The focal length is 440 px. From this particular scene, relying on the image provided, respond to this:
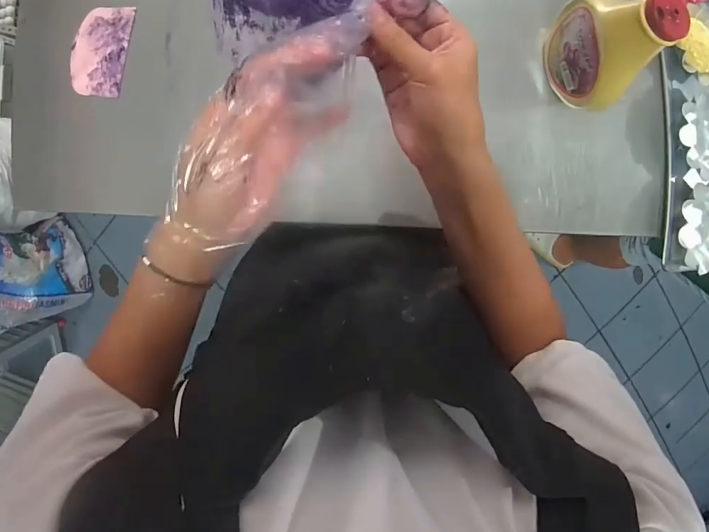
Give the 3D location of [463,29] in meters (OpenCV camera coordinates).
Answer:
(0.076, -0.153, 0.253)

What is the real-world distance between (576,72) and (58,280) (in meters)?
1.659

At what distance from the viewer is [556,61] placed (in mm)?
368

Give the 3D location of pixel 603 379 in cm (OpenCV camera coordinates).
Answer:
(20.1, 9.5, 30.4)

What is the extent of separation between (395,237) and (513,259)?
6.04 inches

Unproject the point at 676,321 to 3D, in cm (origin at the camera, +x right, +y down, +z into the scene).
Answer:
(131.7, 26.6, 142.1)

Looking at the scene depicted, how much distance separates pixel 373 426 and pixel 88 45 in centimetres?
53.5

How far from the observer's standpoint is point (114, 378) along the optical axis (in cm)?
31.2

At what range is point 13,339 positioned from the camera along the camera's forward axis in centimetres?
130.5

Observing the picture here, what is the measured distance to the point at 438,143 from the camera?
0.864ft

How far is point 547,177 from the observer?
43.6cm

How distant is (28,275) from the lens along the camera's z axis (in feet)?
3.925

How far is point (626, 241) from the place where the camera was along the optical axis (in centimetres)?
93.8

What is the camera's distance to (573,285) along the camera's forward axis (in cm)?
137.1

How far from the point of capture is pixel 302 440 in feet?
0.656
